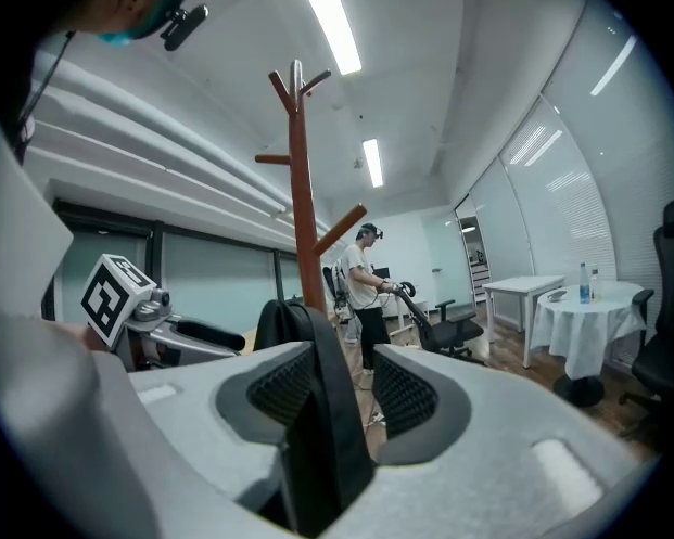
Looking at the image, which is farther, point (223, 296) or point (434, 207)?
point (434, 207)

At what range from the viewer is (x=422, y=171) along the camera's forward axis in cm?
344.1

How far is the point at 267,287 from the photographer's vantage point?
2460 mm

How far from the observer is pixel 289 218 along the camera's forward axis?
2.11 metres

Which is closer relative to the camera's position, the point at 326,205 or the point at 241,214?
the point at 241,214

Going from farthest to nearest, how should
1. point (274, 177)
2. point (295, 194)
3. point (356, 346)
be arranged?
1. point (356, 346)
2. point (274, 177)
3. point (295, 194)

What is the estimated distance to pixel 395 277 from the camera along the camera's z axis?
385.8cm

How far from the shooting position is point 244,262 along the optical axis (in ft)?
6.89

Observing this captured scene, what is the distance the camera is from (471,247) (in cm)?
326.7

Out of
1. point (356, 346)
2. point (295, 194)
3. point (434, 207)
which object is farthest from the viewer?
point (434, 207)

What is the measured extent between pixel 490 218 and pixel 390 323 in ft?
9.54

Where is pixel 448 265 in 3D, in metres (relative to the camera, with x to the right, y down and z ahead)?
(2.674, -0.094, 3.456)

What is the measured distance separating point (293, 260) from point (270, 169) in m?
1.74

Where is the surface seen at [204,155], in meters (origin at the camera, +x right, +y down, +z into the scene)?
(-0.881, -0.746, 0.772)

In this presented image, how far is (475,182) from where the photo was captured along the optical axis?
85.27 inches

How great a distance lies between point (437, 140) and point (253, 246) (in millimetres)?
3915

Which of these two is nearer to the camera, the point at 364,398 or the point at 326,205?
the point at 364,398

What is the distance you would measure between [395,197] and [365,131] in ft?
6.86

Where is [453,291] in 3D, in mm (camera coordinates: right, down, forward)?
(2775, 534, 3409)

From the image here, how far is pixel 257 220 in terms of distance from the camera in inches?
75.95

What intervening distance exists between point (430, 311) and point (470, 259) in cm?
161.8

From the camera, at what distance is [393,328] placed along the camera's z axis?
324.0 cm

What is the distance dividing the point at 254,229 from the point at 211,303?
3.311 feet
